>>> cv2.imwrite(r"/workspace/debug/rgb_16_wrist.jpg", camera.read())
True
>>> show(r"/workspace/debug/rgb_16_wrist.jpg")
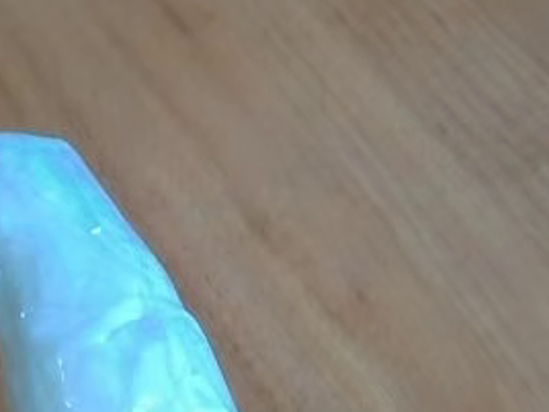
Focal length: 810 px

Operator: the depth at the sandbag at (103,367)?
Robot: 16.2 cm
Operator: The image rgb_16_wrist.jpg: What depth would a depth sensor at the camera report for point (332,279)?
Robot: 22.3 cm
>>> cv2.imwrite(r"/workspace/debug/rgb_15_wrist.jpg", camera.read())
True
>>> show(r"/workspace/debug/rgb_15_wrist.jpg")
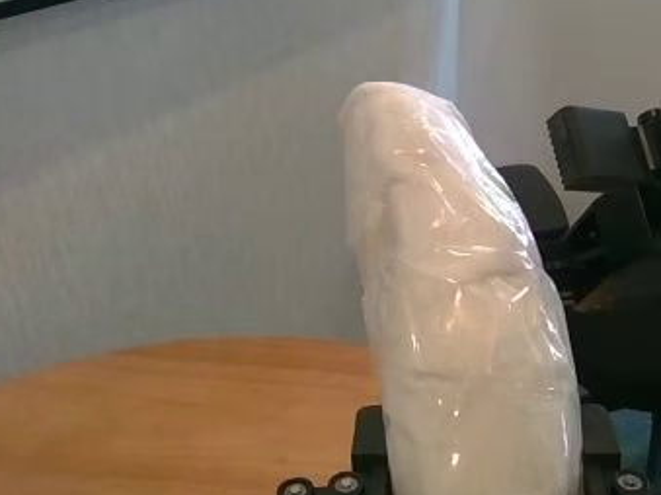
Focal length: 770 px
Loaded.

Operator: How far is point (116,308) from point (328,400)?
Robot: 29.3 cm
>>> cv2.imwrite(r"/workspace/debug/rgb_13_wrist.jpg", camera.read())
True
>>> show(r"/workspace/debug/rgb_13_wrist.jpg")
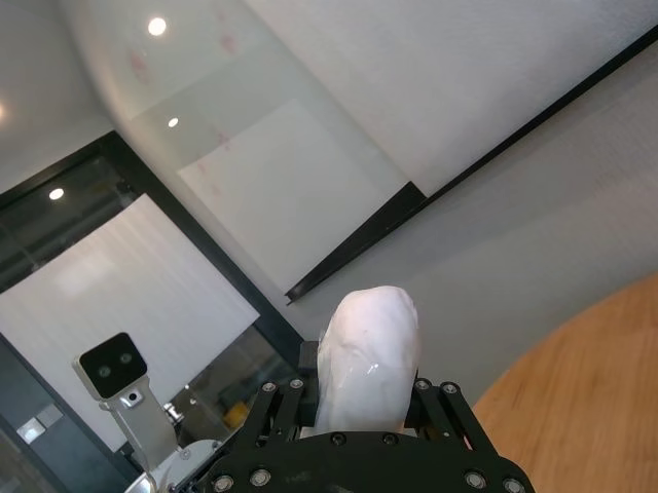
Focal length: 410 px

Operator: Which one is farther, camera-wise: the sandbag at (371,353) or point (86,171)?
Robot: Point (86,171)
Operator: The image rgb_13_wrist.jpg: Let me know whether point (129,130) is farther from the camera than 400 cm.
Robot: Nope
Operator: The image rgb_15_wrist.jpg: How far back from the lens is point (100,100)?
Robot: 67.1 cm
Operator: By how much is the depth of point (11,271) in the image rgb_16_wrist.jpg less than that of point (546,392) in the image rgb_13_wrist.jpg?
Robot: 30.5 cm
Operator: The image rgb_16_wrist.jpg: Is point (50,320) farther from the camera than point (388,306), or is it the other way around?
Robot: Point (388,306)
